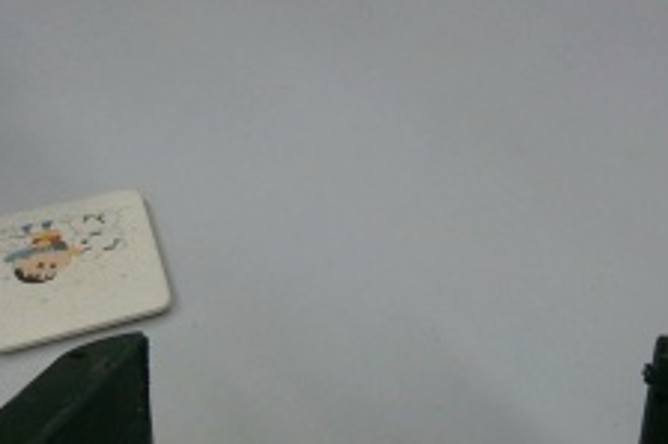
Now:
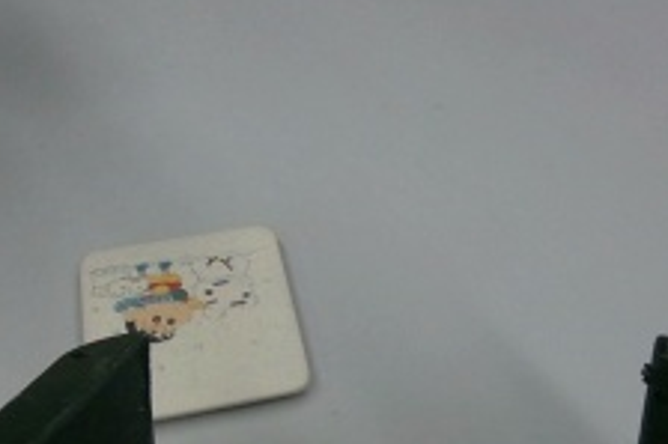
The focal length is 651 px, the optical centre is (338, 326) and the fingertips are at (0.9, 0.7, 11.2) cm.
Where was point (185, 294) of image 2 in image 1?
[64, 245]
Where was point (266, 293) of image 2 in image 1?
[133, 238]
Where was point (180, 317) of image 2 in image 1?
[60, 262]
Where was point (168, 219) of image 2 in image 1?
[49, 189]
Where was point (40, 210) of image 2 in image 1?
out of view
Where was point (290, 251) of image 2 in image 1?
[156, 208]
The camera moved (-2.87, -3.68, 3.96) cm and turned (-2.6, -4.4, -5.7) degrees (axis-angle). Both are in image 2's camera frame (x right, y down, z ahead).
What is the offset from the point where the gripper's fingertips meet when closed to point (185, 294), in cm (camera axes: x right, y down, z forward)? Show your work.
Match in image 1: (64, 245)
Lens distortion: small
Without the rotation = (64, 245) rotated by (2.6, 4.4, 5.7) degrees = (130, 194)
Parallax in y = 194 - 294 = -100 px
Pixels from centre = 194 - 326 = -132 px
Depth = (focal length × move down - pixels from centre × move ahead) / parallax = (651 × (-3.68) - (-132) × 3.96) / (-100) = (-2395.68 - (-522.72)) / (-100) = -1872.96 / (-100) = 18.7 cm
Right of the camera = (x - centre x) × depth / focal length = (185 - 338) × 18.7 / 651 = -4.4 cm
Down from the camera = (y - centre y) × depth / focal length = (294 - 326) × 18.7 / 651 = -0.9 cm
Offset = (right, down, depth) - fingertips = (-4.4, -0.9, 18.7) - (0.9, 0.7, 11.2) = (-5.3, -1.6, 7.5) cm
Between the fingers? no
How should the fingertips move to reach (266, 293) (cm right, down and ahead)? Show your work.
Match in image 1: (133, 238)
Lens distortion: small
Without the rotation = (133, 238) rotated by (2.6, 4.4, 5.7) degrees = (196, 193)
Parallax in y = 193 - 293 = -100 px
Pixels from centre = 193 - 326 = -133 px
Depth = (focal length × move down - pixels from centre × move ahead) / parallax = (651 × (-3.68) - (-133) × 3.96) / (-100) = (-2395.68 - (-526.68)) / (-100) = -1869 / (-100) = 18.7 cm
Right of the camera = (x - centre x) × depth / focal length = (266 - 338) × 18.7 / 651 = -2.1 cm
Down from the camera = (y - centre y) × depth / focal length = (293 - 326) × 18.7 / 651 = -0.9 cm
Offset = (right, down, depth) - fingertips = (-2.1, -0.9, 18.7) - (0.9, 0.7, 11.2) = (-3.0, -1.6, 7.5) cm
Between the fingers? no
